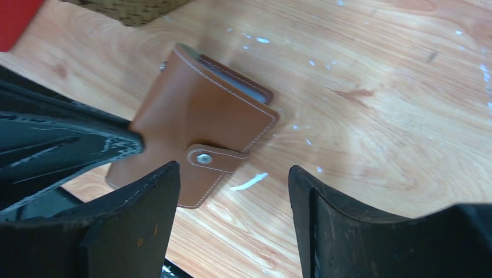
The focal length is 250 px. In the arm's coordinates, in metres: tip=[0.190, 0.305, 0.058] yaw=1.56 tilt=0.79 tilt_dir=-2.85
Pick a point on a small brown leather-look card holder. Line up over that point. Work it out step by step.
Small brown leather-look card holder: pixel (205, 116)
Spot straight below the gripper: (245, 159)
Gap right in the picture ≈ -0.015 m
Gap up in the picture ≈ 0.031 m
Picture right, in the arm's axes = (cos(yaw), sin(yaw)) = (cos(1.56), sin(1.56)) = (0.011, 1.000)
Picture up, in the arm's axes = (-sin(yaw), cos(yaw)) = (-1.000, 0.011)
Move = gap right × picture right + gap up × picture up = -0.015 × (0.011, 1.000) + 0.031 × (-1.000, 0.011) = (-0.031, -0.015) m
Target = tip + move = (0.190, 0.305) + (-0.031, -0.015) = (0.159, 0.290) m
Distance to move = √((-0.031)² + (-0.015)²) = 0.034 m
Already lined up (within 0.02 m)? 0.034 ≥ 0.02, so no
